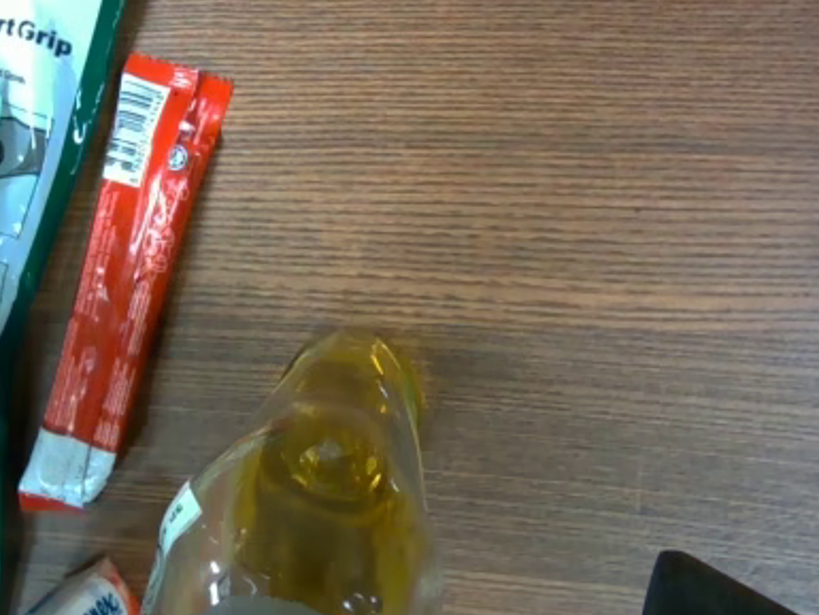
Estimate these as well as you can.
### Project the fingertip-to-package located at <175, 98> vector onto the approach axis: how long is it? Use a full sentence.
Looking down the gripper's axis, the fingertips are behind the package located at <175, 98> by 0.148 m.

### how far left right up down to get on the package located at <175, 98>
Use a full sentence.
To point right at the package located at <175, 98>, I need to shift 0.043 m to the left and 0.048 m up.

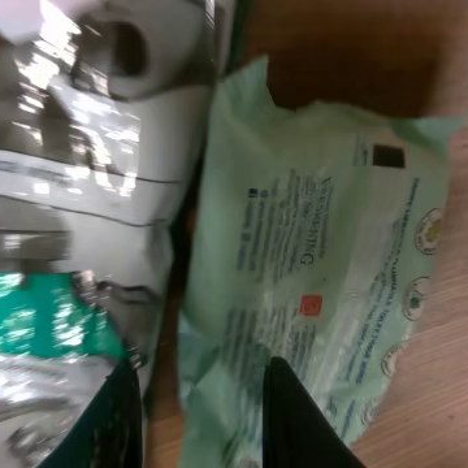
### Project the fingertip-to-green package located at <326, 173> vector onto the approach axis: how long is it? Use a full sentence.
Looking down the gripper's axis, the fingertips are behind the green package located at <326, 173> by 0.015 m.

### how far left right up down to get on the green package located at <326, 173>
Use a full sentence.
To point right at the green package located at <326, 173>, I need to shift 0.025 m to the right and 0.045 m up.

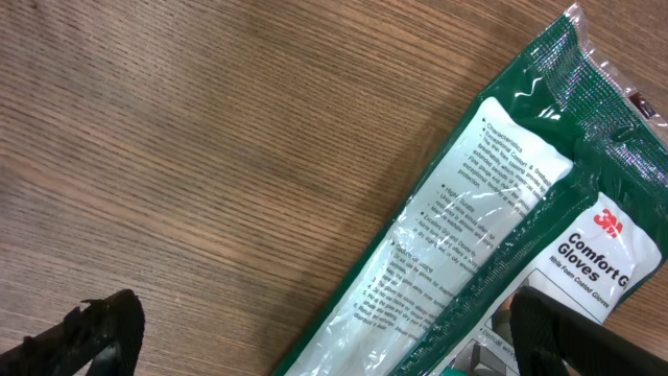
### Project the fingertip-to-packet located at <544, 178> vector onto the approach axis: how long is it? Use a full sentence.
Looking down the gripper's axis, the fingertips are behind the packet located at <544, 178> by 0.068 m.

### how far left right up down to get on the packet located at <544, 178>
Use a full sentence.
To point right at the packet located at <544, 178>, I need to shift 0.096 m to the right and 0.010 m up.

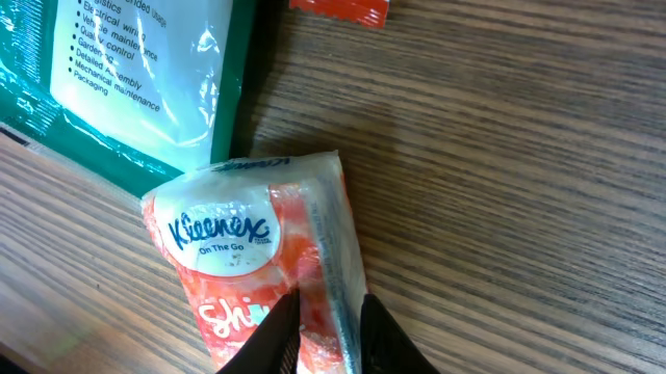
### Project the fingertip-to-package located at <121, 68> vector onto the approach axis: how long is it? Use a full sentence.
Looking down the gripper's axis, the fingertips are behind the package located at <121, 68> by 0.031 m.

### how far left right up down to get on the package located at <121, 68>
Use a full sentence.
To point right at the package located at <121, 68>, I need to shift 0.061 m to the left and 0.062 m up.

